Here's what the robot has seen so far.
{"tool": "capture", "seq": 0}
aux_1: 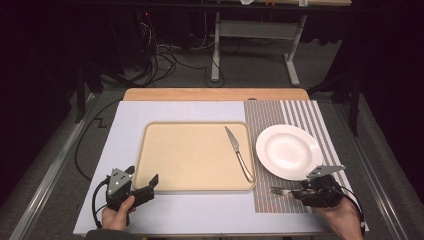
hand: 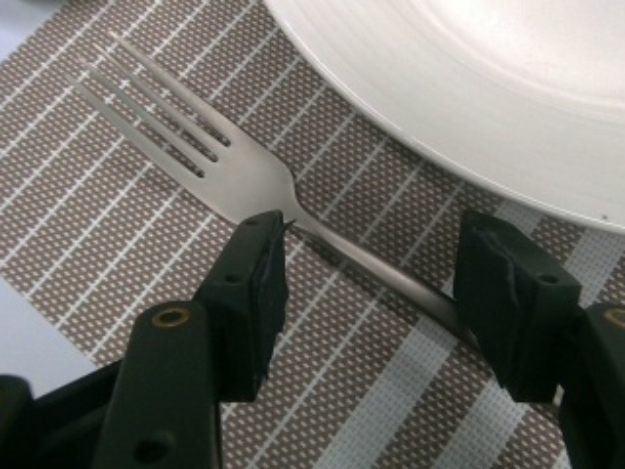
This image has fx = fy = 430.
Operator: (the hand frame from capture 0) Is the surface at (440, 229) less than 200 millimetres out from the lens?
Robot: Yes.
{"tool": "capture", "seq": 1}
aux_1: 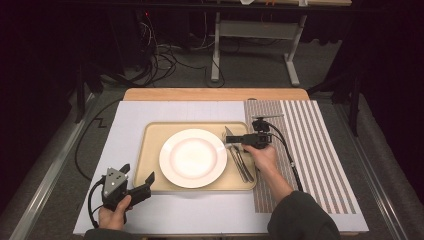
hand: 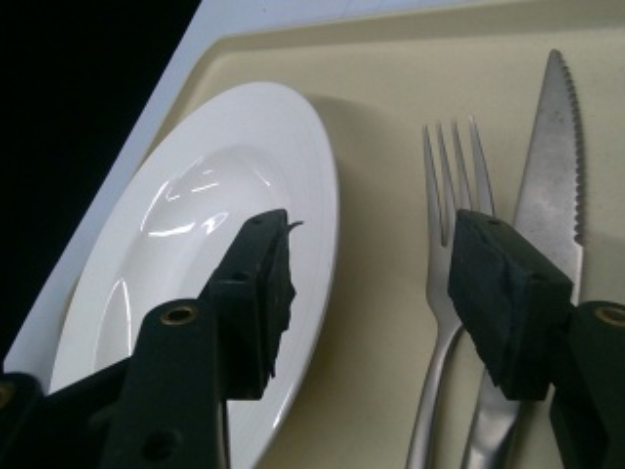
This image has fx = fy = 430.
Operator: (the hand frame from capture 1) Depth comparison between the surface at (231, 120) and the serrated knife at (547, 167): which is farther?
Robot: The surface at (231, 120).
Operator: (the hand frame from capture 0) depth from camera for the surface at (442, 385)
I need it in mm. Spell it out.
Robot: One hundred six millimetres.
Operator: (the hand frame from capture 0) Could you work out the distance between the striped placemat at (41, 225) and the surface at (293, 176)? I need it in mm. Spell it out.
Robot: Seventy-four millimetres.
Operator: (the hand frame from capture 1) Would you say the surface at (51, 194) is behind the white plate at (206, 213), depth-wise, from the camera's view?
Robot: Yes.
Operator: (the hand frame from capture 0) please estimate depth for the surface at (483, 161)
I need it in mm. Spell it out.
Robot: Eighty-four millimetres.
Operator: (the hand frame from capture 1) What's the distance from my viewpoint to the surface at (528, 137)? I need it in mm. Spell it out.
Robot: One hundred thirty-five millimetres.
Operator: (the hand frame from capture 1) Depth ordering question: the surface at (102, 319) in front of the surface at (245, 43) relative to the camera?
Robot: Yes.
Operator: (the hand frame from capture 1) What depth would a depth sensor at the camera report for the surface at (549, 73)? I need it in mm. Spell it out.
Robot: One hundred thirty-five millimetres.
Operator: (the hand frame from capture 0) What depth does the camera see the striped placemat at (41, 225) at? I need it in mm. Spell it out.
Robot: One hundred twenty-six millimetres.
